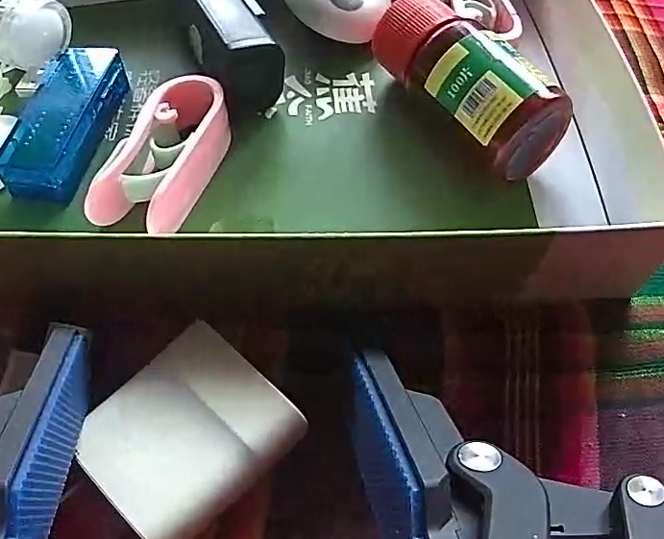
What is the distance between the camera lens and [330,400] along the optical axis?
13.3cm

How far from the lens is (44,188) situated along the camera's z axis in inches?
5.82

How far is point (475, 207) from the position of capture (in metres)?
0.158

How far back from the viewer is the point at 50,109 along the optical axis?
0.503ft

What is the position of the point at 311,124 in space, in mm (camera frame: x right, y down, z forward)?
(-5, -43, 171)

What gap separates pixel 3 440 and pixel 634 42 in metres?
0.233

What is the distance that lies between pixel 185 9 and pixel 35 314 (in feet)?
0.338

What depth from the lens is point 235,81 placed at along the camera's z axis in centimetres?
15.7

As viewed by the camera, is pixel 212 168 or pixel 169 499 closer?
pixel 169 499

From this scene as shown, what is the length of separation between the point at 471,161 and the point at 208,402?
10.0cm

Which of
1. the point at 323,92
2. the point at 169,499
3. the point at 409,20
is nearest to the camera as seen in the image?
the point at 169,499

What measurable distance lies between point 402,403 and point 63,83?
0.134 meters

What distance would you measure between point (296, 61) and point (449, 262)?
0.099 meters

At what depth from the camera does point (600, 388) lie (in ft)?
0.438

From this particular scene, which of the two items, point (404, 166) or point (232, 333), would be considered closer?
point (232, 333)

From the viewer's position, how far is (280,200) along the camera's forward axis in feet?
0.518

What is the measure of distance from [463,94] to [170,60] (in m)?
0.101

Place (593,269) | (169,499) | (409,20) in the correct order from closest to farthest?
(169,499)
(593,269)
(409,20)

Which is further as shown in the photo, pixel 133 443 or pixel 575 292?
pixel 575 292

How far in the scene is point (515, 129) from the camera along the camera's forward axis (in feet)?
0.446

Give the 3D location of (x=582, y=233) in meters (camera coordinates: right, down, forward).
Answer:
(0.052, -0.006, 0.114)

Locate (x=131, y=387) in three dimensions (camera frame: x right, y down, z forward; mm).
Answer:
(-40, 25, 114)

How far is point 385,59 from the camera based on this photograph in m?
0.163
